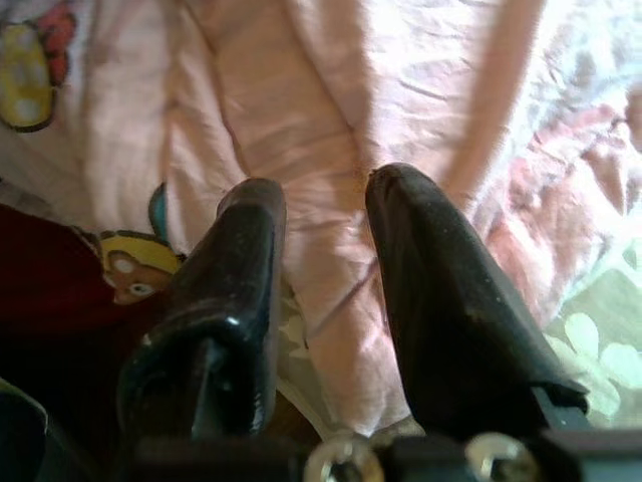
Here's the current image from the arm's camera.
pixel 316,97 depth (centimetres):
18.5
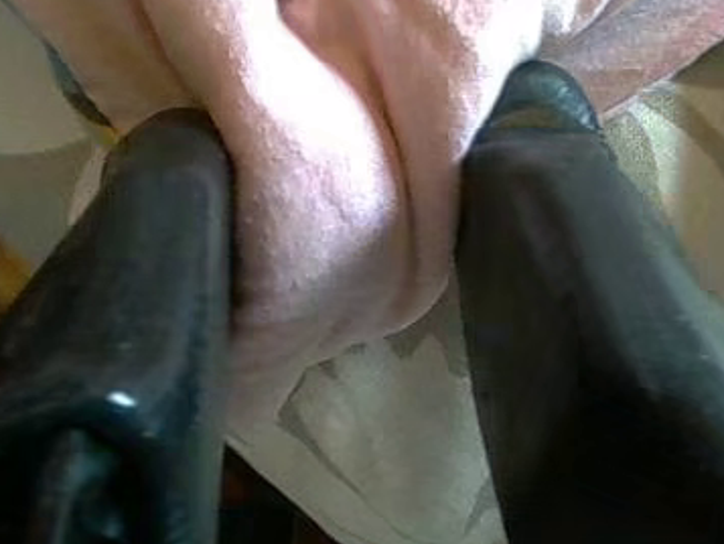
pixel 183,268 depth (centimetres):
6.3
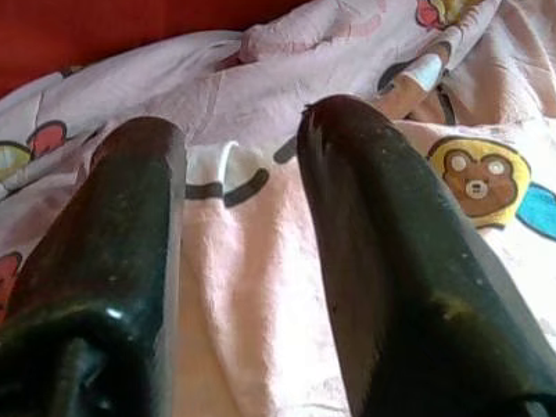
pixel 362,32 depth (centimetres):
47.4
